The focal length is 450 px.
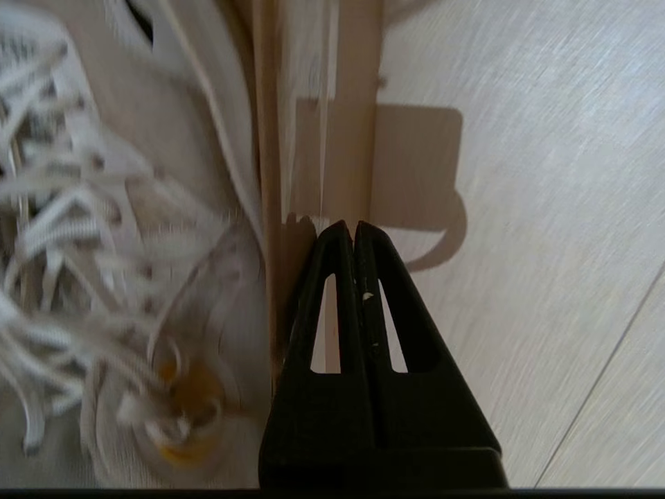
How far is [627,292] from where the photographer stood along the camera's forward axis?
0.19 metres

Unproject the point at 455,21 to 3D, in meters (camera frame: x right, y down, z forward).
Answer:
(0.044, -0.082, 0.161)

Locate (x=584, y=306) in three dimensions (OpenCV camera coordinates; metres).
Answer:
(0.111, 0.025, 0.202)

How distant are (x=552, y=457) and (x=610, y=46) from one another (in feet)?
0.68

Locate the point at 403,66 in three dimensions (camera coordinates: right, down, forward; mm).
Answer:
(27, -70, 172)

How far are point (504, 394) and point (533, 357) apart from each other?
2.8 centimetres

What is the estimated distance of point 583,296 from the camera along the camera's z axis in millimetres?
199

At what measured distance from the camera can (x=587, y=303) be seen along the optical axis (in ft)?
0.66

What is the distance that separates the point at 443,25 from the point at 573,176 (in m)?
0.08

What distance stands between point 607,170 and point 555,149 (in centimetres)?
2.1

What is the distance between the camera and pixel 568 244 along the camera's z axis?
19.0 cm

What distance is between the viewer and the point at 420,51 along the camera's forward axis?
0.553 ft

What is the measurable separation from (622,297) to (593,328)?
0.062 feet

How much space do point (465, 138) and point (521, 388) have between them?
0.13 meters

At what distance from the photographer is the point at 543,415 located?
0.24 meters

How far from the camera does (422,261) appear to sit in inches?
8.25

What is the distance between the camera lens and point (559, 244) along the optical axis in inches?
7.51

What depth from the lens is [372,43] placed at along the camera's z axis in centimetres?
16.6
